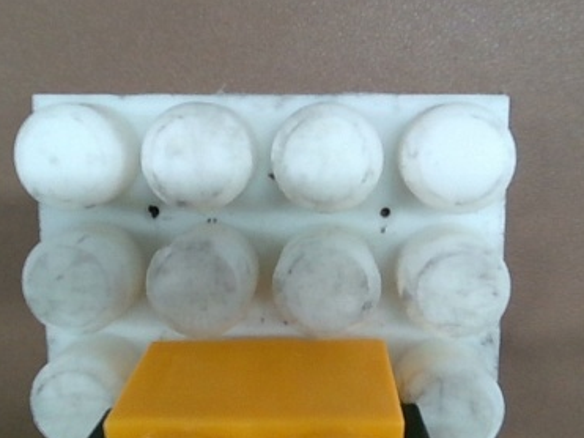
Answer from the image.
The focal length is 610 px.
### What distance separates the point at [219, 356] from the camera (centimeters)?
About 15.2 centimeters.

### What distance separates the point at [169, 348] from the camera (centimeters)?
About 15.6 centimeters.

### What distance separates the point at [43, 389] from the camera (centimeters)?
About 15.7 centimeters.

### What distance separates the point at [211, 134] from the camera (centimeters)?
About 15.1 centimeters.

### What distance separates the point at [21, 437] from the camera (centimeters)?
About 18.7 centimeters.

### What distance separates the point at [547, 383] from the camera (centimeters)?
About 17.7 centimeters.

